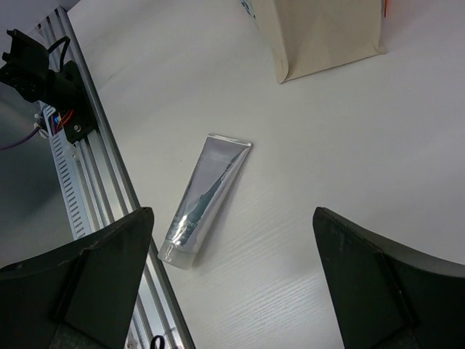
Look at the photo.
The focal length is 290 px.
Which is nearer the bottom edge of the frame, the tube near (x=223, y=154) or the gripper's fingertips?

The gripper's fingertips.

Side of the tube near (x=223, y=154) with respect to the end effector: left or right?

Left.

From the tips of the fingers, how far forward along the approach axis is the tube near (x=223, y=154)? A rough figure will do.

8 inches.

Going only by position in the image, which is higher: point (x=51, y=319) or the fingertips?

The fingertips.

